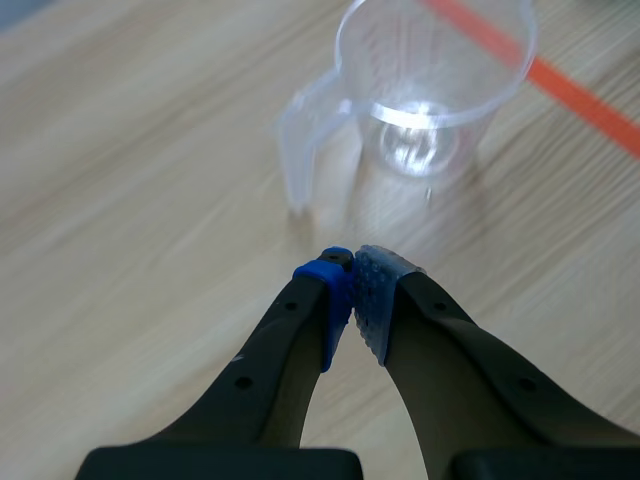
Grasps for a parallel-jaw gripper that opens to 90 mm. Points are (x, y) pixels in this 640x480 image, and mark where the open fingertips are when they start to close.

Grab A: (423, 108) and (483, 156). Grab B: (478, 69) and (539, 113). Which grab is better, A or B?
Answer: A

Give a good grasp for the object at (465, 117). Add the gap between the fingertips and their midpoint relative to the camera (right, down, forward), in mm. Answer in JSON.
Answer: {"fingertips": [[444, 112], [477, 135]], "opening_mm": 28, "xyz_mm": [92, -82, 260]}

